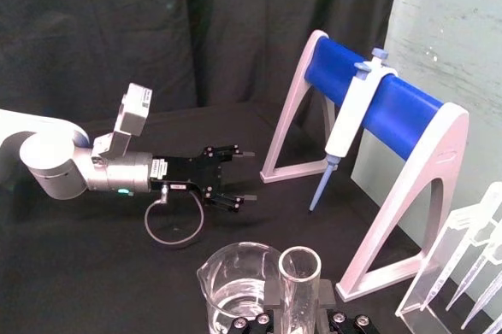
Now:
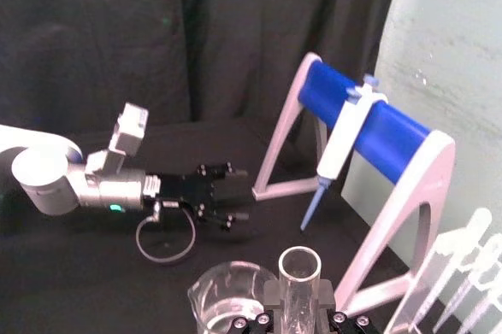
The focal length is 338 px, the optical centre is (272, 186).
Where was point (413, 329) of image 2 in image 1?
[425, 308]
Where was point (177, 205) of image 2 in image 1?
[184, 188]
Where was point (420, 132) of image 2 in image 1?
[432, 105]
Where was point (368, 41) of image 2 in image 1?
[376, 18]
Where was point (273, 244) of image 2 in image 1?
[281, 225]
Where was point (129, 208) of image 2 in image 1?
[137, 191]
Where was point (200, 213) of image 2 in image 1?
[208, 195]
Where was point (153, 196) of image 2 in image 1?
[160, 178]
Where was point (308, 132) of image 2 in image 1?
[316, 115]
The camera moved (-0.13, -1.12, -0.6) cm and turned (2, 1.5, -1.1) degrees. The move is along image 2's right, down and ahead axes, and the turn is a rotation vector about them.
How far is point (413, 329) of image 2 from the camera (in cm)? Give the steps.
Match in image 1: (425, 308)
Lens distortion: small
With the camera's turn undone = (425, 308) rotated by (-2, -1.5, 1.1) degrees = (414, 323)
Disparity in y = 323 - 329 = -6 px, too small to triangulate
Depth by eye ≈ 45.6 cm
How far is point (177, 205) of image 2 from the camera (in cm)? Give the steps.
Match in image 1: (184, 188)
Lens distortion: small
With the camera's turn undone = (184, 188) rotated by (-2, -1.5, 1.1) degrees = (174, 198)
Disparity in y = 198 - 205 = -7 px, too small to triangulate
Depth by eye ≈ 47.7 cm
